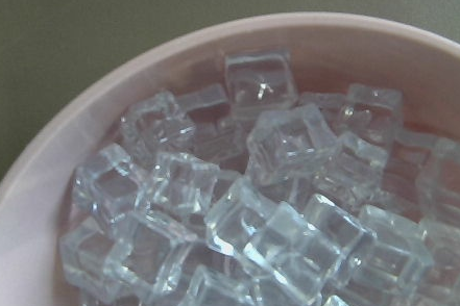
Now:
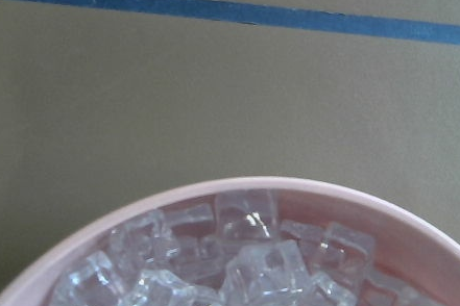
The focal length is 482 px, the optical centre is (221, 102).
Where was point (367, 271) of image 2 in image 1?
[396, 132]
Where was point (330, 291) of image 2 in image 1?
[359, 150]
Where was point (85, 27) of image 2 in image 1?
out of view
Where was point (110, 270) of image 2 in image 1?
[128, 162]
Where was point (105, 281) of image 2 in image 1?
[125, 172]
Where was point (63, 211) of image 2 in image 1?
hidden
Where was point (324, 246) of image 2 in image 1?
[348, 113]
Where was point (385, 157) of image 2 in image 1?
[404, 20]
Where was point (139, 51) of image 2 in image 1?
out of view
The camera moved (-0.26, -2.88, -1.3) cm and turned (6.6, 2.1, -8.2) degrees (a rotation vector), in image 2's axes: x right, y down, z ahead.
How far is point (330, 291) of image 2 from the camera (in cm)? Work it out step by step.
In image 1: (359, 150)
Lens distortion: small
Without the rotation = (359, 150) rotated by (-6.6, -2.1, 8.2) degrees = (330, 224)
Shift in y = 224 - 291 = -67 px
Pixels from centre = 224 - 102 = 122 px
Depth = (focal length × move down - pixels from centre × move ahead) / shift = (482 × (-2.88) - 122 × (-1.3)) / (-67) = (-1388.16 - (-158.6)) / (-67) = -1229.56 / (-67) = 18.4 cm
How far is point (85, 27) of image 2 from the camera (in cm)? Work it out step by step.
In image 1: out of view, so can't triangulate
Depth by eye ≈ 23.5 cm
